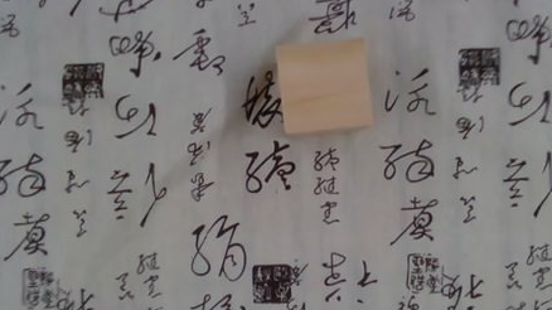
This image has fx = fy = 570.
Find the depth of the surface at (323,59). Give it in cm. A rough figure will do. 39 centimeters.
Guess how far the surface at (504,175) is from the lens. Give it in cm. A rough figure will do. 43 centimeters.
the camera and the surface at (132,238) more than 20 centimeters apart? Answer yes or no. Yes.
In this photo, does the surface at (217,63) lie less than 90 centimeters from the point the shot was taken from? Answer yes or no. Yes.
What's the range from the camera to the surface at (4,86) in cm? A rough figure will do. 45 centimeters.
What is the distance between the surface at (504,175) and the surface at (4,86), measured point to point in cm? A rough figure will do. 39 centimeters.
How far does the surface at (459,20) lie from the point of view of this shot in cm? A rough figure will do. 44 centimeters.
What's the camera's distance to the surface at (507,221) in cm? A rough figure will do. 43 centimeters.
